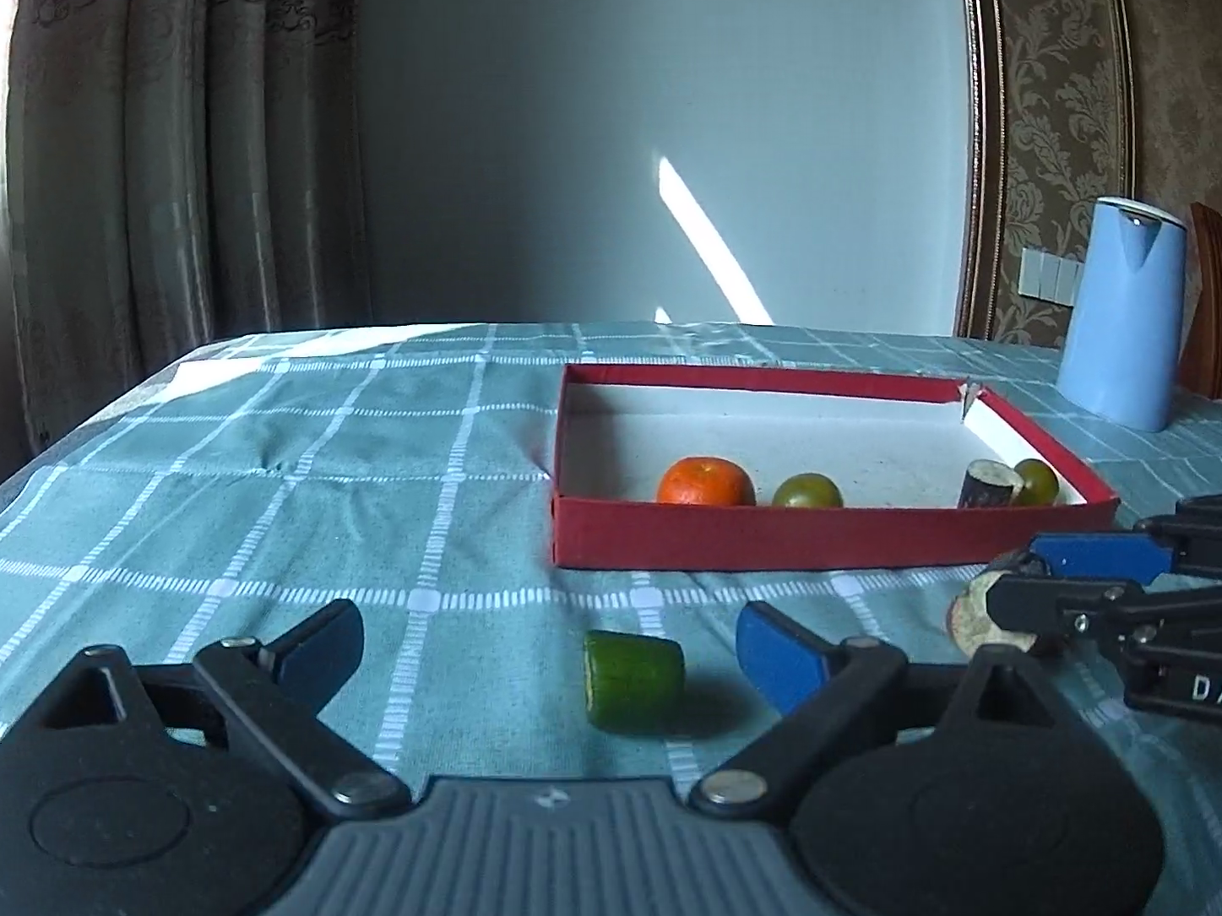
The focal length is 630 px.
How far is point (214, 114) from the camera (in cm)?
79.1
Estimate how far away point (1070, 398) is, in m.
0.504
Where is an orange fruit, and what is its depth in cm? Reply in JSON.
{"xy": [712, 481], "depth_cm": 26.7}
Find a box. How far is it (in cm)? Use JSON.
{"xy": [895, 443], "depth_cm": 38.1}
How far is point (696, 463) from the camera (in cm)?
27.7
